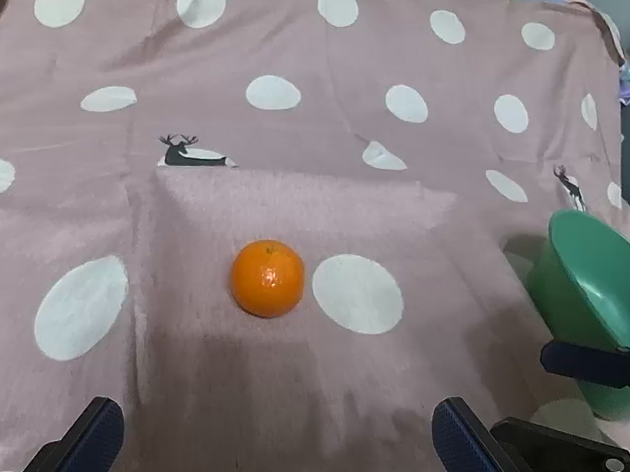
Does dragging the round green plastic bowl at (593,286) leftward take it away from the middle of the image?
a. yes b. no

b.

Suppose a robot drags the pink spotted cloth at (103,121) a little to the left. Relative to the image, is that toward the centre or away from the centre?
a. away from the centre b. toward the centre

a.

